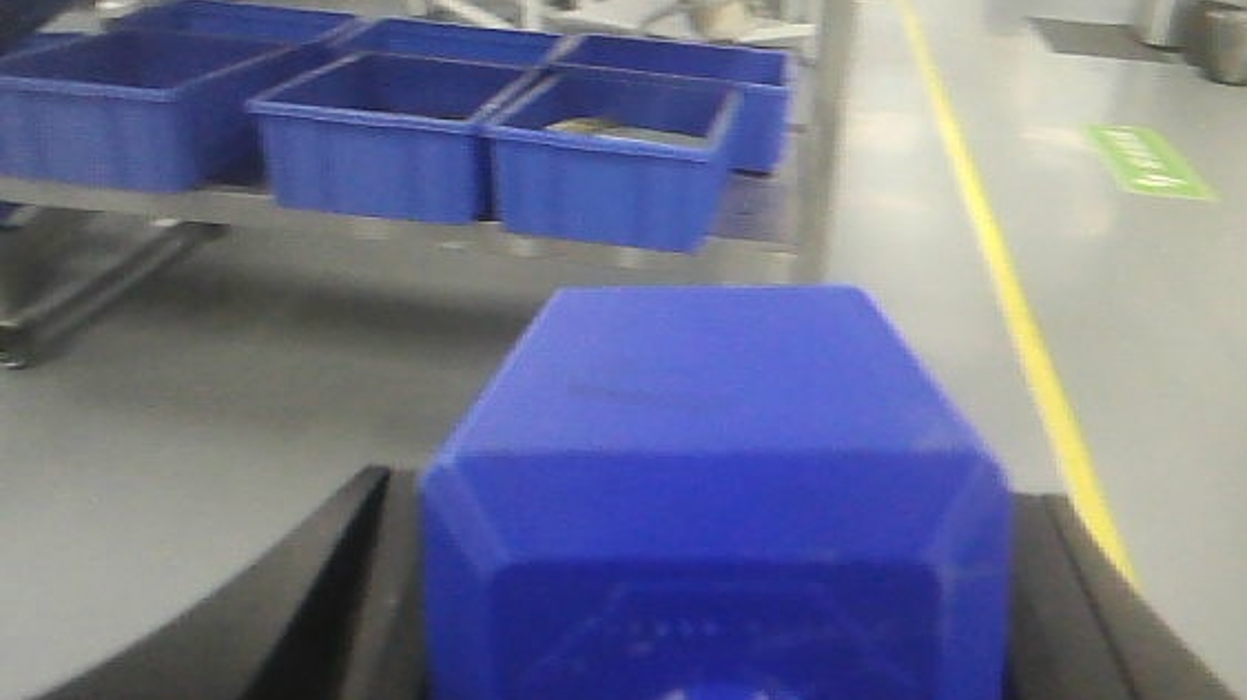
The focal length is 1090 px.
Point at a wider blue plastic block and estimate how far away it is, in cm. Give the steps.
Pixel: (716, 523)
Edges: (426, 594), (1004, 594)
Apparent size = 1004 - 426 = 578 px
Real size ≈ 4.3 cm
Depth = focal length * real size / apparent size = 1090 * 4.3 / 578 = 8.1 cm
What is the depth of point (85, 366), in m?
2.060
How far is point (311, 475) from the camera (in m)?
1.784
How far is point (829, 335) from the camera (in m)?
0.118
